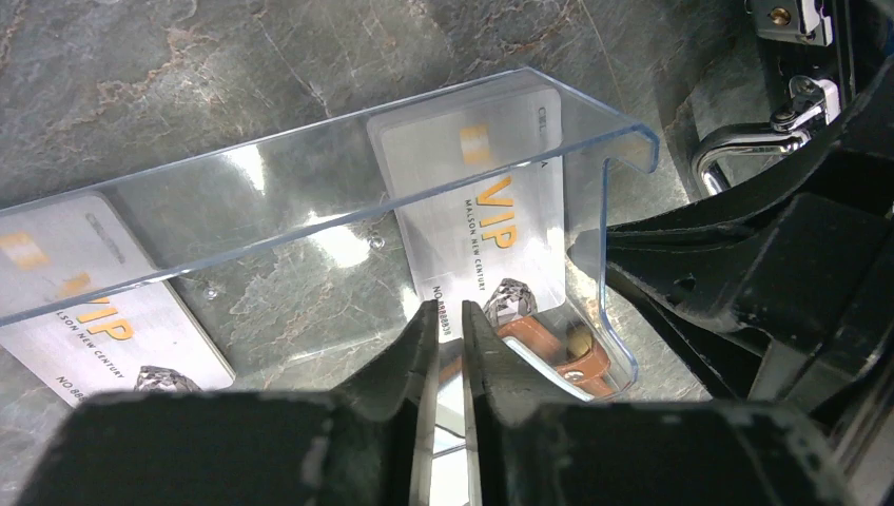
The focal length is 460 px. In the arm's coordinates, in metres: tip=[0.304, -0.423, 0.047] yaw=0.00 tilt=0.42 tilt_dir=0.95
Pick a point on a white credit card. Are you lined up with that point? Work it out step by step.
White credit card: at (88, 345)
Going straight down, the gripper lands at: (436, 282)
Error right in the picture: about -0.121 m
Error up in the picture: about -0.014 m
Picture right, in the arm's axes = (cos(yaw), sin(yaw)) = (cos(0.00), sin(0.00)) = (1.000, 0.000)
Picture up, in the arm's axes = (-sin(yaw), cos(yaw)) = (0.000, 1.000)
Move = error right * picture right + error up * picture up = -0.121 * (1.000, 0.000) + (-0.014) * (0.000, 1.000) = (-0.121, -0.014) m
Target = tip + move = (0.304, -0.423) + (-0.121, -0.014) = (0.183, -0.437) m
Length of the move = sqrt((-0.121)^2 + (-0.014)^2) = 0.122 m
Lined up (within 0.02 m)? 0.122 >= 0.02, so no
